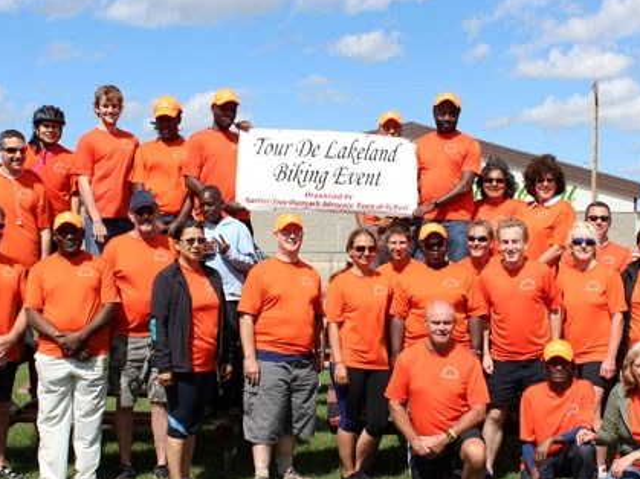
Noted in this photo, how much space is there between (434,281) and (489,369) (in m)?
0.84

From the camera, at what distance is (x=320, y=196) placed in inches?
343

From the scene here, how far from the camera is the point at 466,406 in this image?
21.5 ft

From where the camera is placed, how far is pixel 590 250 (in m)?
6.98

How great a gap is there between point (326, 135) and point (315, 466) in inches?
124

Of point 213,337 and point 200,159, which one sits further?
point 200,159

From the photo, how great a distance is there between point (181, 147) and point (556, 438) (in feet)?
13.5

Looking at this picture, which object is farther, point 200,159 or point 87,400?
point 200,159

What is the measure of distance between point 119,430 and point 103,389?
570 millimetres

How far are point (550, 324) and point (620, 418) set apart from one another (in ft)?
3.02

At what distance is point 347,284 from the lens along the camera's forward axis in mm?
7063

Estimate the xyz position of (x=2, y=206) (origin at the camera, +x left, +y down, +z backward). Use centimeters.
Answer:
(259, -27, -745)

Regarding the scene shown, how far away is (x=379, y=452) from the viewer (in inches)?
332

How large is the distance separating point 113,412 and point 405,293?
3280 mm

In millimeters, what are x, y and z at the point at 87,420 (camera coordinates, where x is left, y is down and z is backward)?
(1749, 1366, -6819)

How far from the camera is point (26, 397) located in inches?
425

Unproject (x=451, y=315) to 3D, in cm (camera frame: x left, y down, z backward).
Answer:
(-94, 54, -640)

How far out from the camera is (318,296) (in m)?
7.20

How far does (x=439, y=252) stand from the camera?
708cm

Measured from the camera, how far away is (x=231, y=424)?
304 inches

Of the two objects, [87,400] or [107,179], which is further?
[107,179]
